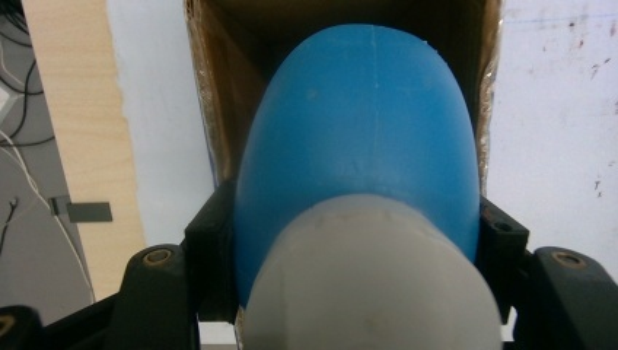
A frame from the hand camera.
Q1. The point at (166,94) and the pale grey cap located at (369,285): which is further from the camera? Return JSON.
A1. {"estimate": "point at (166,94)"}

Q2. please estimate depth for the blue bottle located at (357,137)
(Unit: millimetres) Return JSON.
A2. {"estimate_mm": 69}

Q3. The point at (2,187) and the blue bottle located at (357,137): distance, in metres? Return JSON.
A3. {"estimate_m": 1.352}

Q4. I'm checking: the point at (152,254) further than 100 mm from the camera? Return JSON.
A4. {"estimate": false}

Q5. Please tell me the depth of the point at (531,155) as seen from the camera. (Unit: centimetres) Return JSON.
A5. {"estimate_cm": 27.3}

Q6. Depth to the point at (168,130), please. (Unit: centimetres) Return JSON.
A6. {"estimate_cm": 28.6}

